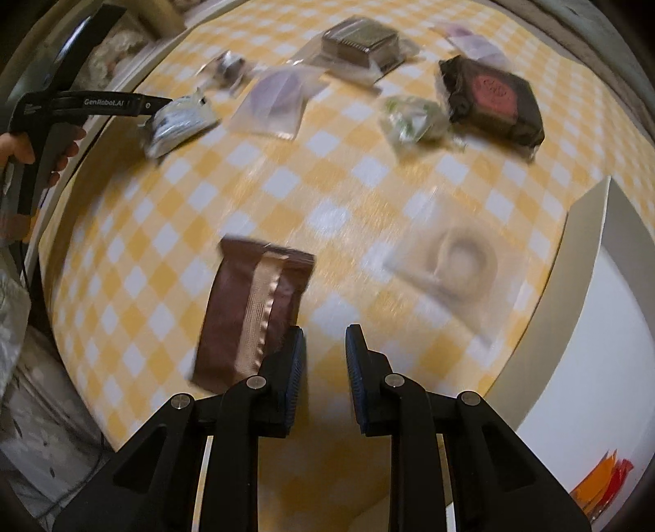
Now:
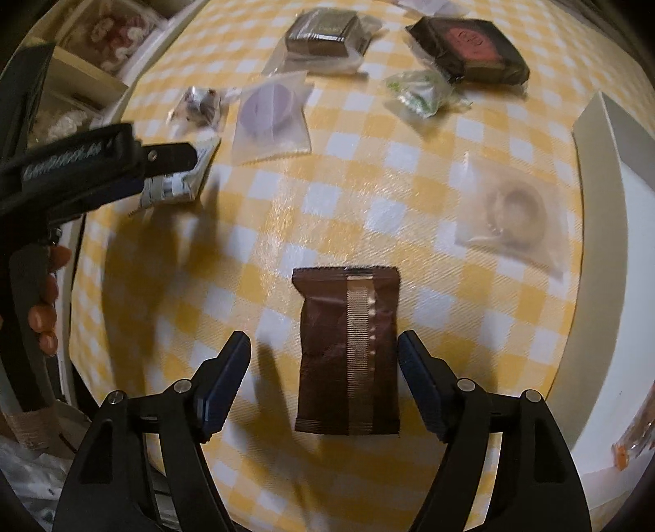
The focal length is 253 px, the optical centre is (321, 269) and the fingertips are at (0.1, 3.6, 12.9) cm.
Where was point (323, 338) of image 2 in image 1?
[228, 300]
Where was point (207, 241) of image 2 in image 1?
[179, 185]
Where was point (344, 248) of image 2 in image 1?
[279, 231]
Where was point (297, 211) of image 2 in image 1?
[256, 186]
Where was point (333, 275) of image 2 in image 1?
[254, 246]
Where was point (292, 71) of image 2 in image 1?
[315, 66]
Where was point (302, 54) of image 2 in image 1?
[331, 54]
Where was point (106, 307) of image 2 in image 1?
[82, 212]
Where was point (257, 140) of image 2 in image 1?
[254, 115]
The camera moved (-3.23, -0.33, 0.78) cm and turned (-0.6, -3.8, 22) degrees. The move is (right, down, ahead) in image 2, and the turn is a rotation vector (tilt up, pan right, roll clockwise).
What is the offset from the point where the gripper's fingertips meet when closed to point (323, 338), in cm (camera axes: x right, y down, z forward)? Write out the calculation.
Match in image 1: (228, 300)
Lens distortion: small
Without the rotation = (228, 300) rotated by (0.6, 3.8, -22) degrees = (264, 326)
Disparity in x = 264 - 323 = -59 px
Pixels from centre = 264 - 321 = -57 px
Depth = (focal length × move right - pixels from centre × move ahead) / disparity = (253 × (-3.23) - (-57) × 0.78) / (-59) = (-817.19 - (-44.46)) / (-59) = -772.73 / (-59) = 13.1 cm
Right of the camera ≈ 0.2 cm
Down from the camera ≈ 3.7 cm
Offset = (right, down, depth) - fingertips = (0.2, 3.7, 13.1) - (0.1, 3.6, 12.9) = (0.1, 0.1, 0.2) cm
Is that point where the fingertips would close? yes
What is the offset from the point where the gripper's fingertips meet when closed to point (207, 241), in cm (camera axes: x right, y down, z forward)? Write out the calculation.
Match in image 1: (179, 185)
Lens distortion: too large to triangulate
Estimated depth ≈ 15.0 cm
Right of the camera ≈ -7.3 cm
Down from the camera ≈ -1.8 cm
Offset = (right, down, depth) - fingertips = (-7.3, -1.8, 15.0) - (0.1, 3.6, 12.9) = (-7.4, -5.4, 2.1) cm
Is that point where the fingertips would close? no
